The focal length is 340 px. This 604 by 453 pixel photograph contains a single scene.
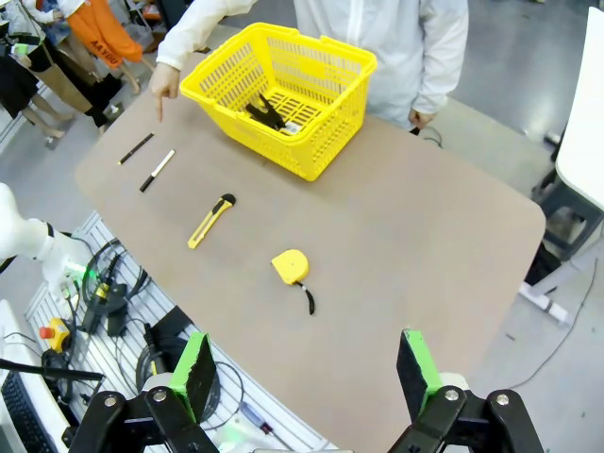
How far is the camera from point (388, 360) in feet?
1.777

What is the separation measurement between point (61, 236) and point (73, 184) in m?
1.855

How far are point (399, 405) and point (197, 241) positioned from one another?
20.04 inches

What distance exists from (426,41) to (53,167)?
10.192ft

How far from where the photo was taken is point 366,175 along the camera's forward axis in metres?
0.693

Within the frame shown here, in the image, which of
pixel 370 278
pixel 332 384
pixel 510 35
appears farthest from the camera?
pixel 510 35

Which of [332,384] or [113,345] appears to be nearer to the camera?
[332,384]

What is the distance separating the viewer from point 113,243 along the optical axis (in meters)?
0.941

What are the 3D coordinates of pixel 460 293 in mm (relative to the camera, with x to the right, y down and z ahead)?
(282, 104, 561)

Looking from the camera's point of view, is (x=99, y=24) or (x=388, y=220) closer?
(x=388, y=220)

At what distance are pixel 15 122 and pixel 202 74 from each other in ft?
13.450

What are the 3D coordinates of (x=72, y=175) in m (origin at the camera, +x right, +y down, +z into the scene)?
(-1.876, -0.486, 2.337)

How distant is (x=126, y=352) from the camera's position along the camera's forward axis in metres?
0.798

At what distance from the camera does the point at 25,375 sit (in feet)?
2.466

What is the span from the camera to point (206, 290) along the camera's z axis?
26.11 inches

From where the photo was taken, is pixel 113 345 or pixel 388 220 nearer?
pixel 388 220

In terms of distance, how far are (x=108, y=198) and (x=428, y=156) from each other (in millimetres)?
817

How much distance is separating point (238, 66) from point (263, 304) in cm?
54.3

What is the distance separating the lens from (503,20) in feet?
7.086

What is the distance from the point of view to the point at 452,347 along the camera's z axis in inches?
20.72

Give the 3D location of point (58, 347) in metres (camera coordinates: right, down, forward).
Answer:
(-0.715, 0.334, 0.791)

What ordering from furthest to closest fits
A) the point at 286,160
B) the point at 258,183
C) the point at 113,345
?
1. the point at 113,345
2. the point at 258,183
3. the point at 286,160

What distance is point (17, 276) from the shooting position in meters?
2.002
